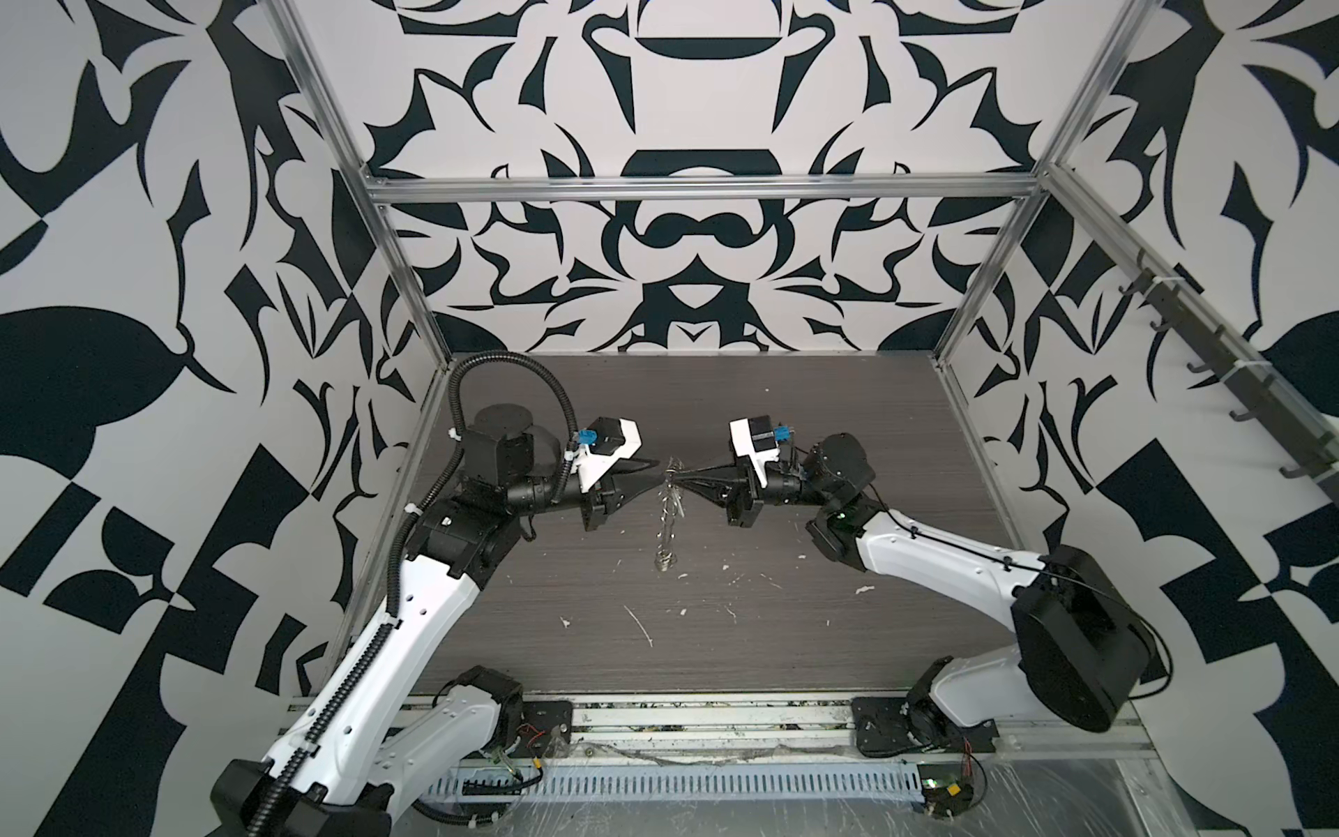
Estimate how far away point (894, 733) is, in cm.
74.7
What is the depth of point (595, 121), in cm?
87.3
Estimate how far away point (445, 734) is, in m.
0.555
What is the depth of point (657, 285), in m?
1.127
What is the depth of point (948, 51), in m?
0.795
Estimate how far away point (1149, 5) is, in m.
0.734
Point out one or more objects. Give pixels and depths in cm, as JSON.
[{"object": "white slotted cable duct", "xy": [805, 777], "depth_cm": 72.5}, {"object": "small green circuit board", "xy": [946, 790], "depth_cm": 71.6}]
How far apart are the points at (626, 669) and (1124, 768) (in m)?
0.705
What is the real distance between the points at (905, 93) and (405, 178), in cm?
86.9
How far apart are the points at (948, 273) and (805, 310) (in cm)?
29.9
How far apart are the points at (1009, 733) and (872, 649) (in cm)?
19.9
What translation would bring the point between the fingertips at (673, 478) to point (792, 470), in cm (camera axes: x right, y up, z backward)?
14.3, 1.2, 1.4
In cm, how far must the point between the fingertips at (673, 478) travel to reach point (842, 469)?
19.8
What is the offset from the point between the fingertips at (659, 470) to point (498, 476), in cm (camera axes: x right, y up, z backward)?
-15.4, 0.9, 12.8
